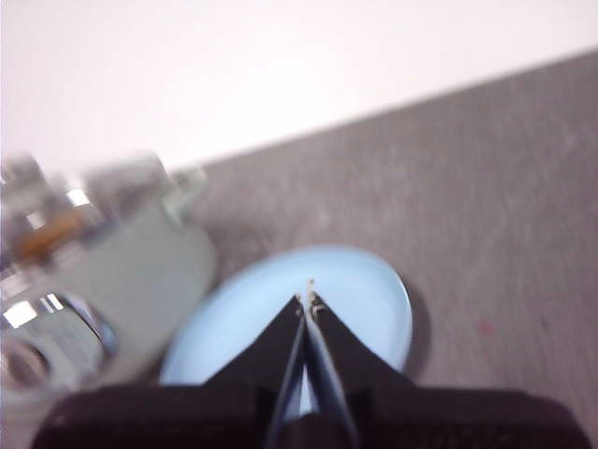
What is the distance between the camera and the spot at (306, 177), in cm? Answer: 63.9 centimeters
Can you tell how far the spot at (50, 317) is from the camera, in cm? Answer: 30.4 centimeters
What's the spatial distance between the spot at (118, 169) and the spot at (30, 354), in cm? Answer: 23.3 centimeters
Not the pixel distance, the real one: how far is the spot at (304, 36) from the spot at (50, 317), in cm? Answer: 57.1 centimeters
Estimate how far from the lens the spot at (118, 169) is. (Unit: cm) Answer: 47.7 centimeters
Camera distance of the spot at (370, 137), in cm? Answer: 67.8 centimeters
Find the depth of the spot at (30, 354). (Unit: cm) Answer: 30.3 centimeters
